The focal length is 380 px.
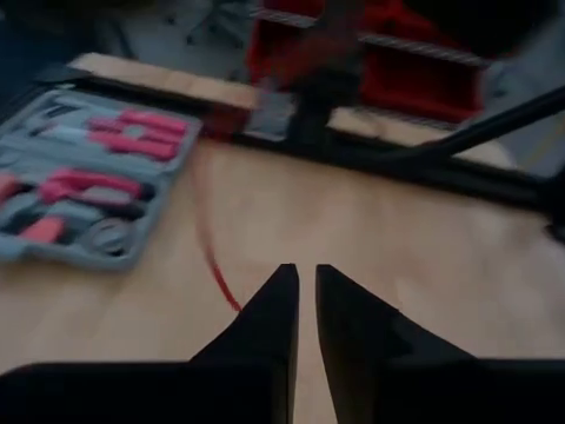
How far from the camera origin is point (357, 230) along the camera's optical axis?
1.493 ft

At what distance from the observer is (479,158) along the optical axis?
63.8 cm

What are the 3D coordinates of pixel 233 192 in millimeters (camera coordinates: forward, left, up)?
(458, 59, 23)

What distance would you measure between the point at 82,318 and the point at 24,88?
1.167 feet

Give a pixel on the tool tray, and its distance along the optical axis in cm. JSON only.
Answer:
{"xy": [53, 193], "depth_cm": 36.5}

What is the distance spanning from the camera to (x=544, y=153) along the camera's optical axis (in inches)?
98.36

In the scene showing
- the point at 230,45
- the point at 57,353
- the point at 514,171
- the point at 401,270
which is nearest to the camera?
the point at 57,353

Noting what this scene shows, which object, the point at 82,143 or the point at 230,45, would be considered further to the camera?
the point at 230,45

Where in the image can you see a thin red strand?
[212,254]

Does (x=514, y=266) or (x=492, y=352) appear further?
(x=514, y=266)

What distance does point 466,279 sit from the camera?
0.43m

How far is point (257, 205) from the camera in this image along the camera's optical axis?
0.45 meters

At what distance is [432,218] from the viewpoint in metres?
0.50

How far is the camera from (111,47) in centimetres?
107.4

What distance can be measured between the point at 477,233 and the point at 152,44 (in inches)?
103.17

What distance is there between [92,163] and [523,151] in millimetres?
2702

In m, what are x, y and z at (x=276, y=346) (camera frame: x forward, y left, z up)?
(0.061, 0.001, -0.022)

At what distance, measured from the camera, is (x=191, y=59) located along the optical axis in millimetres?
2492

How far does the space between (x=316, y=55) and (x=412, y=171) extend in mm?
219
